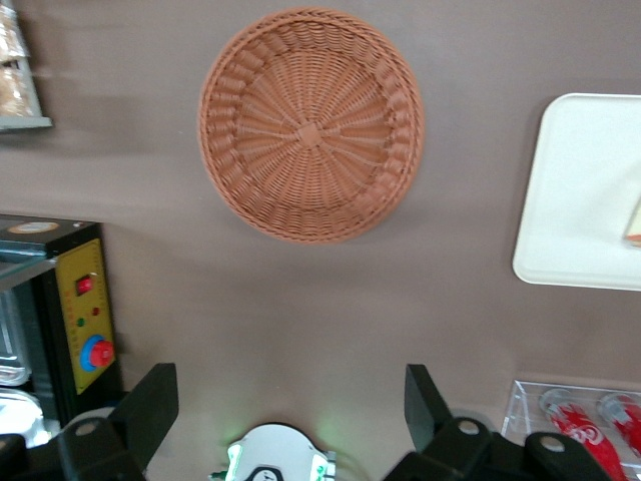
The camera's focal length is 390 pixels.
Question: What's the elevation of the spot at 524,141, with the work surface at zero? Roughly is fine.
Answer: It's 0 centimeters up.

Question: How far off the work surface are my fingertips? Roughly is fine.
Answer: I'd estimate 43 centimeters.

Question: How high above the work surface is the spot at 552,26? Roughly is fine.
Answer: It's 0 centimeters up.

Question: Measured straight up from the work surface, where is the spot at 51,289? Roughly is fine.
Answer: Its height is 13 centimeters.

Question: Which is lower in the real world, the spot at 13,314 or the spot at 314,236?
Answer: The spot at 314,236 is lower.

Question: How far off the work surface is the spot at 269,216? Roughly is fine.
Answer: It's 3 centimeters up.

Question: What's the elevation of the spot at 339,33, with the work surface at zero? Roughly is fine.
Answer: Its height is 4 centimeters.

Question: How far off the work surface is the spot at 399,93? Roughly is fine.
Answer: It's 3 centimeters up.

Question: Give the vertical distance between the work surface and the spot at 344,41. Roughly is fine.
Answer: It's 3 centimeters up.

